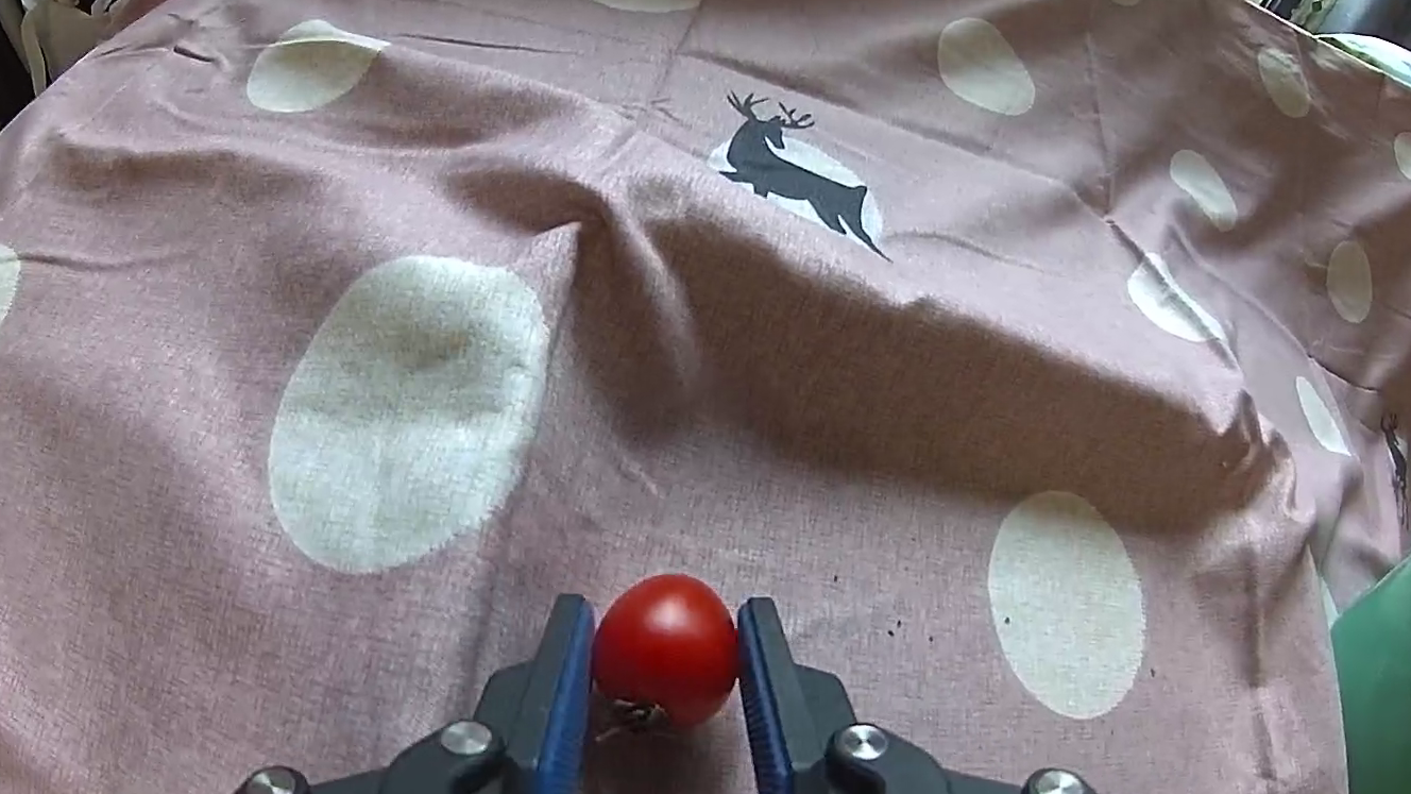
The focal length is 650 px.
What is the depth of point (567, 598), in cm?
11.4
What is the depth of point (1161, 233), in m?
0.272
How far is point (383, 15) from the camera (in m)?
0.234
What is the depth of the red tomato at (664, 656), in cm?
12.0
